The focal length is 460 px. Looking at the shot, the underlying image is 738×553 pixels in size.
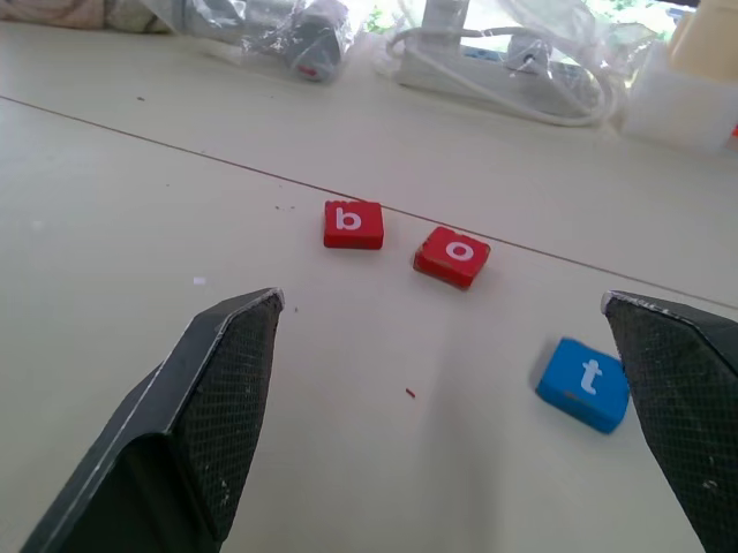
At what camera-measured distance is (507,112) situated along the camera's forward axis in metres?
0.392

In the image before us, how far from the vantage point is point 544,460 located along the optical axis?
0.506 ft

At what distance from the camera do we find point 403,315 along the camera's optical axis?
19.9 centimetres

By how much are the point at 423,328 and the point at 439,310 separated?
14 mm

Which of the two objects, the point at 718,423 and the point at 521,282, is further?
the point at 521,282

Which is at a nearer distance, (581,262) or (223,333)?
(223,333)

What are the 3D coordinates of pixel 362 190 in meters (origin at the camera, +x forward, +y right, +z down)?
(0.266, 0.000, -0.050)

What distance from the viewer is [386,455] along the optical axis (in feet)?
0.482

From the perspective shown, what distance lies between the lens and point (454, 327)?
196 millimetres

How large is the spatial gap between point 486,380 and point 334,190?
0.140m

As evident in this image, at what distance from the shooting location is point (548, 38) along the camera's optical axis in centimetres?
37.2

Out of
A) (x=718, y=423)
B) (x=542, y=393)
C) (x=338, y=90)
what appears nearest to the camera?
(x=718, y=423)

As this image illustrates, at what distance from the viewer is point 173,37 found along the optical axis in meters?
0.434

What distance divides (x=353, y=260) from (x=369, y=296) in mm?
25

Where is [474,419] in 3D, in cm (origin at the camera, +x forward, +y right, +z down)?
(16.4, 4.0, 5.2)

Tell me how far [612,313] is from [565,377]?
0.088 meters

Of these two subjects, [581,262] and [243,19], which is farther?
[243,19]

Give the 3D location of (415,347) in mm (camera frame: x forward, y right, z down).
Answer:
(186, 21, 29)

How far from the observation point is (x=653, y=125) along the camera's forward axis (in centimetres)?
39.2

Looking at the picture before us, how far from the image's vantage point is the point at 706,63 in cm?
36.7

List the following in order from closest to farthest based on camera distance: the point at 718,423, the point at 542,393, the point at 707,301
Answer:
the point at 718,423
the point at 542,393
the point at 707,301
